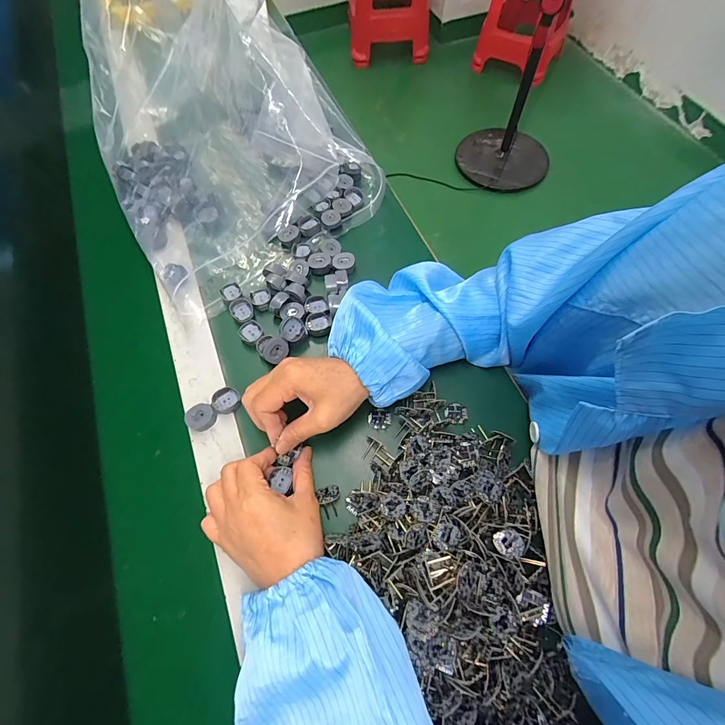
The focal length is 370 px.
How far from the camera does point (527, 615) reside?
29.4 centimetres

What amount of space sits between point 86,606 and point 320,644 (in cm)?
41.2

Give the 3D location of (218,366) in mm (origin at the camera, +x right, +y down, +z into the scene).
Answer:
(-165, 5, 418)

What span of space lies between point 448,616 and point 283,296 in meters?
0.352

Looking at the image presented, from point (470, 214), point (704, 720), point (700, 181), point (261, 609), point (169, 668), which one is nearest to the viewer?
point (704, 720)

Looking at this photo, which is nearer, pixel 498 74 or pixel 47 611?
pixel 47 611

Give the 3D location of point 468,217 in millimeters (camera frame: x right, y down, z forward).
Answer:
(457, -625, 1578)

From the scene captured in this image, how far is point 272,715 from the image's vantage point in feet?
0.819

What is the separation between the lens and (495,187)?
1.467m

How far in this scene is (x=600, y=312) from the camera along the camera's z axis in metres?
0.267

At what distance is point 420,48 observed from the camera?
5.807ft

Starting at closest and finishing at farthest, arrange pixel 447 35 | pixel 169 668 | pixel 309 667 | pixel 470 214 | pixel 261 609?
pixel 309 667, pixel 261 609, pixel 169 668, pixel 470 214, pixel 447 35

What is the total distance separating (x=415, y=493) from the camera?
33.5cm

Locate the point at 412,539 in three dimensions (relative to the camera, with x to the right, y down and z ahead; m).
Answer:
(0.043, 0.153, 0.315)

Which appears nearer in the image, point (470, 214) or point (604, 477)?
point (604, 477)

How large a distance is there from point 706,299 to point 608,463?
13.7 cm

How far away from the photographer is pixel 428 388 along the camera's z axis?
0.401 metres

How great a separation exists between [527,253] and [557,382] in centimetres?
12.1

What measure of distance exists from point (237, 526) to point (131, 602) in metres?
0.137

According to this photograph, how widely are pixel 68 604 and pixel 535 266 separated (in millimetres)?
663

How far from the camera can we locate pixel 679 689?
0.176 meters

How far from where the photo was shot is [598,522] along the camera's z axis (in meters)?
0.276
